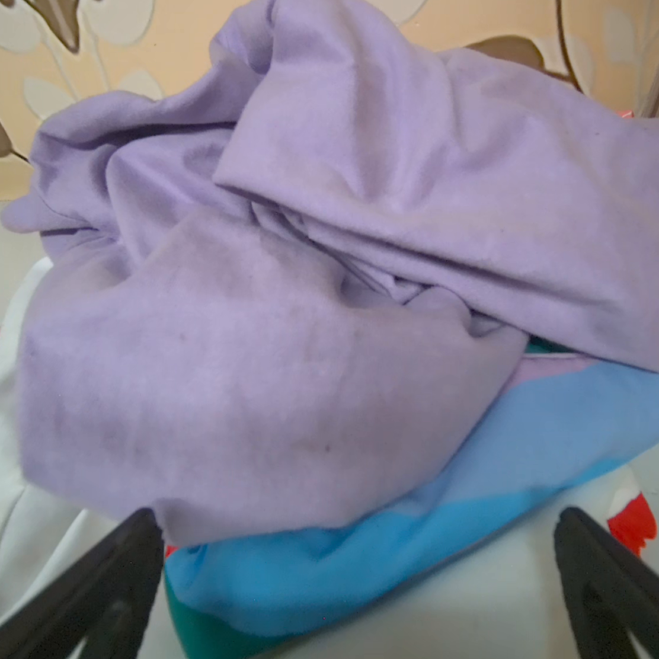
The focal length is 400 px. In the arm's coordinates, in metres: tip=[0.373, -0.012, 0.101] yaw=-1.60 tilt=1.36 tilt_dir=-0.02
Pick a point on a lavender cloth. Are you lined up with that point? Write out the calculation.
Lavender cloth: pixel (300, 227)
Where the gripper would land, going straight down: (355, 581)
Error right in the image: about -0.018 m
Error up in the image: about 0.090 m
Image right, in the arm's axes = (cos(yaw), sin(yaw)) = (cos(-1.60), sin(-1.60)) = (-0.029, -1.000)
Image up, in the arm's axes = (-sin(yaw), cos(yaw)) = (1.000, -0.029)
Move = error right * image right + error up * image up = -0.018 * (-0.029, -1.000) + 0.090 * (1.000, -0.029) = (0.091, 0.015) m
Target = tip + move = (0.373, -0.012) + (0.091, 0.015) = (0.464, 0.003) m
Distance to move = sqrt(0.091^2 + 0.015^2) = 0.092 m
Lined up (within 0.02 m)? 0.092 >= 0.02, so no
